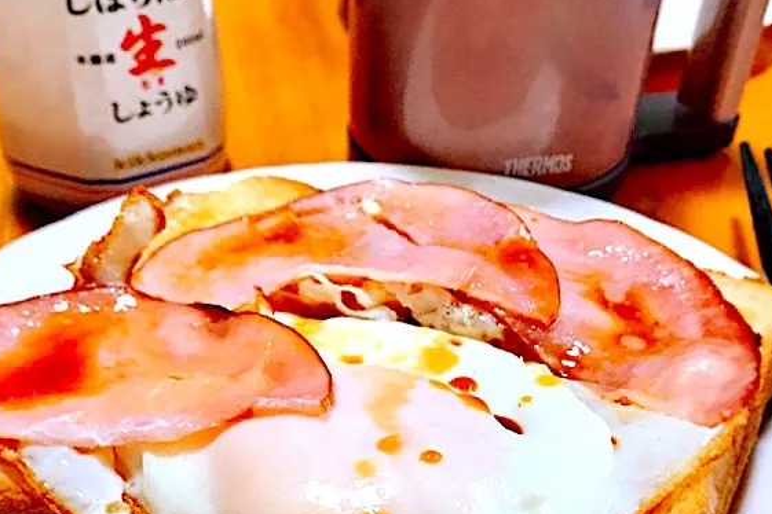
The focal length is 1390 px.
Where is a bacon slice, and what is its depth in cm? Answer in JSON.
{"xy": [81, 373], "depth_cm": 22.3}
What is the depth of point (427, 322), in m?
0.237
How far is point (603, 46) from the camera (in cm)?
28.1
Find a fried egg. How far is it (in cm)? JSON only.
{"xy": [388, 474], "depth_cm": 20.2}
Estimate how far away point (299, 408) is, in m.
0.209
